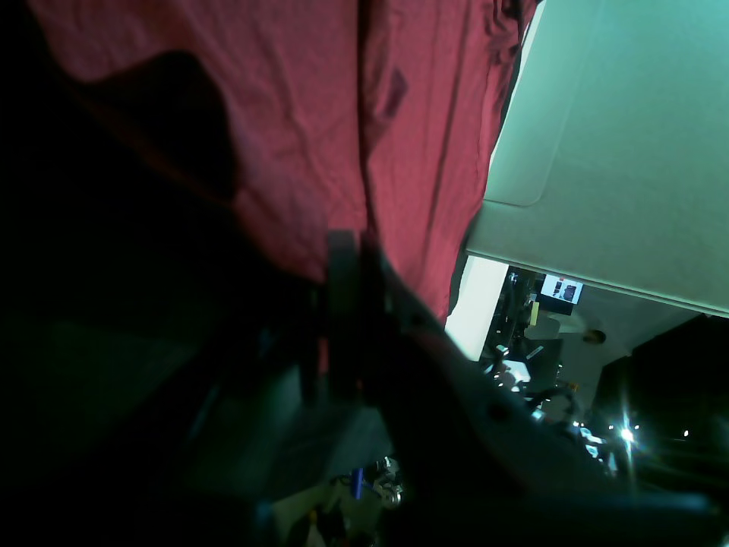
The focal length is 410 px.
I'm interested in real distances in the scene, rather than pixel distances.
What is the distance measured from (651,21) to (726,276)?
18.34 inches

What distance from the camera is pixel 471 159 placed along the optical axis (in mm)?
639

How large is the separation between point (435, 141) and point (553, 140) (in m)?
0.428

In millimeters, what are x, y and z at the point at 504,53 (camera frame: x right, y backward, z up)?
(188, -573, 297)

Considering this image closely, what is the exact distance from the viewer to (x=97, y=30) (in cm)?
11.7

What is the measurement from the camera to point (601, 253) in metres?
0.723

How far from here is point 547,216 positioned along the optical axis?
0.766 metres

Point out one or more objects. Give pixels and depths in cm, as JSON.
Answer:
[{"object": "red cloth", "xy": [314, 129], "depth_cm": 24.5}]

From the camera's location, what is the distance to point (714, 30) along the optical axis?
725mm

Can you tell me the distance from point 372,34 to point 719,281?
2.220 ft

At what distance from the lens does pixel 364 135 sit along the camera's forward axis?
0.297 metres

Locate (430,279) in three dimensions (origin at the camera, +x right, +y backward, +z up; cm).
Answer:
(9.3, -59.5, -0.8)

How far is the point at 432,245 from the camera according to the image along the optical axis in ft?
1.848

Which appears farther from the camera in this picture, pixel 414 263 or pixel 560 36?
pixel 560 36

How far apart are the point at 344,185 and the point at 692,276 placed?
2.115 ft

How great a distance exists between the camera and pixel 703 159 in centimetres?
69.7

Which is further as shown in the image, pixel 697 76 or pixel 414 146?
pixel 697 76

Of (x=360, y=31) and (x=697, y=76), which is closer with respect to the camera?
(x=360, y=31)
